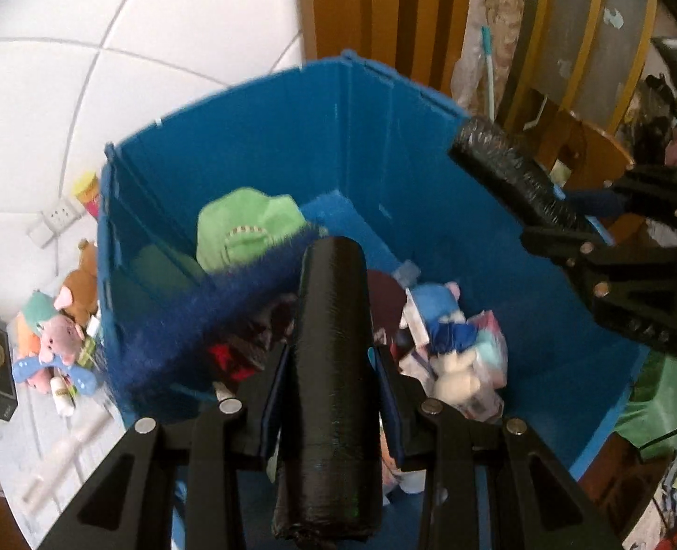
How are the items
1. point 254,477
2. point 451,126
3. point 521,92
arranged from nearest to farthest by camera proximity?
point 254,477 → point 451,126 → point 521,92

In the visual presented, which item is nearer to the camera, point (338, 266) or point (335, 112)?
point (338, 266)

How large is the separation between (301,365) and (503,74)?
1.176 meters

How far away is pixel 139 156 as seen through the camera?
1.051 ft

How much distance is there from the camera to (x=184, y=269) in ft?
1.215

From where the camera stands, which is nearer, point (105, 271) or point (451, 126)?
point (105, 271)

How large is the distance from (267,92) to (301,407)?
1.427ft

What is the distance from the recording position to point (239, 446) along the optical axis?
0.065 meters

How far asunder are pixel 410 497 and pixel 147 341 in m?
0.296

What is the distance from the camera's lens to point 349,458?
3.08 inches

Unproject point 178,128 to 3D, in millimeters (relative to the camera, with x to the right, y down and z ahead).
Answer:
(-228, -213, 332)

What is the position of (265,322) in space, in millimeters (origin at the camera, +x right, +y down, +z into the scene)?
(-67, 43, 256)

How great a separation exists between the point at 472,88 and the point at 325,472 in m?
1.109

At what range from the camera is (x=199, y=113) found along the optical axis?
0.333 m

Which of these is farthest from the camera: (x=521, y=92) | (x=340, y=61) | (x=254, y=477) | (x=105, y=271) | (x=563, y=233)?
(x=521, y=92)

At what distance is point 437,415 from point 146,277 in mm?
269

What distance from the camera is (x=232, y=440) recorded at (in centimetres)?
6.6

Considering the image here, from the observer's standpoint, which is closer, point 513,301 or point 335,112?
point 513,301

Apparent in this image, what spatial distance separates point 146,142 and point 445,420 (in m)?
0.453

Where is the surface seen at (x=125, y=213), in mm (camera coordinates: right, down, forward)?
(-228, -68, 244)

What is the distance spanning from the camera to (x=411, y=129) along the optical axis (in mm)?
339

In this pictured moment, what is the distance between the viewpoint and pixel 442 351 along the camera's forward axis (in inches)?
12.09

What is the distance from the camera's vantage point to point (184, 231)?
461 mm
